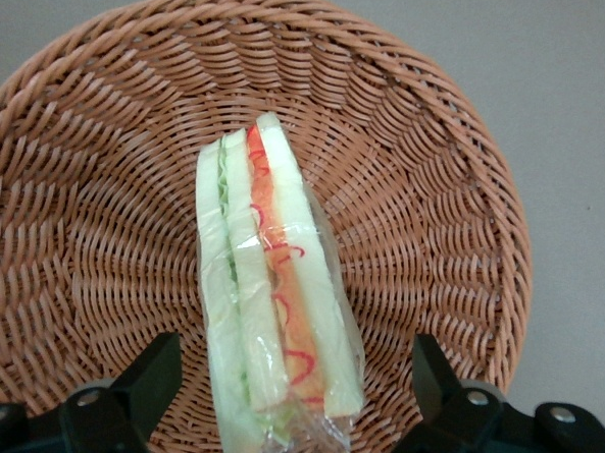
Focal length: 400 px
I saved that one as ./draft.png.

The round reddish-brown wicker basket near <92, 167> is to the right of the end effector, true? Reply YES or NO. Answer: NO.
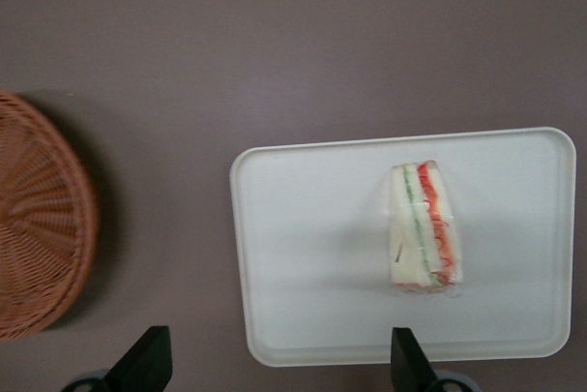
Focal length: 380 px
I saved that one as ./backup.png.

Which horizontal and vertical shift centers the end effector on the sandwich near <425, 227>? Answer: Right: 5 inches, then up: 0 inches.
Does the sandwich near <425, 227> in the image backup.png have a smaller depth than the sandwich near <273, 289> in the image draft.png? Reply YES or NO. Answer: NO.
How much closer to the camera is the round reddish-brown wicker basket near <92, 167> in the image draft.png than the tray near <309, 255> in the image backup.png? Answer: 9 inches.
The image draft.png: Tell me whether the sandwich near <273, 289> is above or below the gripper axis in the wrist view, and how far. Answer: Up: 1 inch.
